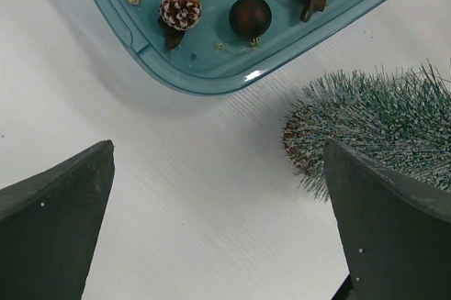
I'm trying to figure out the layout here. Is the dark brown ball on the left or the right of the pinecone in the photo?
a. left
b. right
b
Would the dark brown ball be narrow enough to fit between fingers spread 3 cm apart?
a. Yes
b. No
b
